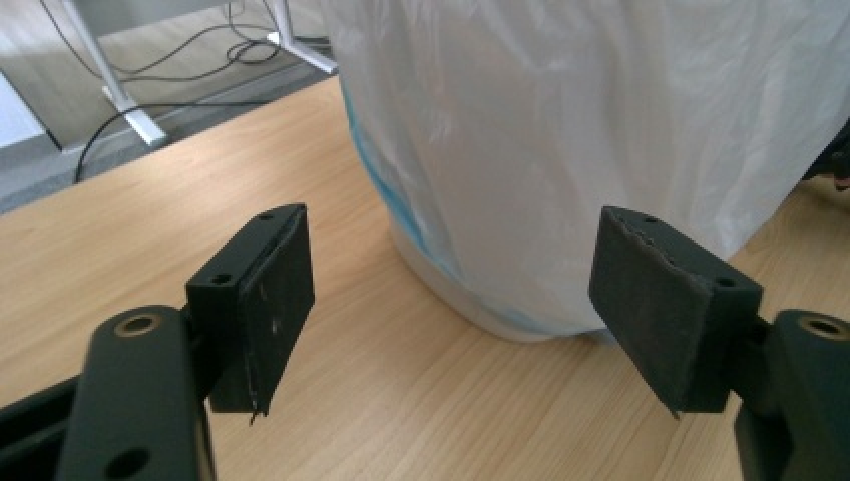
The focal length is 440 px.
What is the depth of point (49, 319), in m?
0.32
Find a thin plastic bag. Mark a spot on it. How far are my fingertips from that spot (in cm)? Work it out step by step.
Where the fingertips would meet: pixel (462, 269), depth ≈ 11.4 cm
Thin plastic bag: pixel (604, 131), depth ≈ 15.8 cm
Forward = object depth − fingertip depth = 15.8 − 11.4 = 4.4 cm
Right of the fingertips ≈ 5.6 cm
Down from the fingertips ≈ -4.7 cm
Total distance = √(forward² + right² + down²) = √(4.4² + 5.6² + (-4.7)²) = 8.5 cm
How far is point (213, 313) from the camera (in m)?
0.07
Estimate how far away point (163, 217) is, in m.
0.39
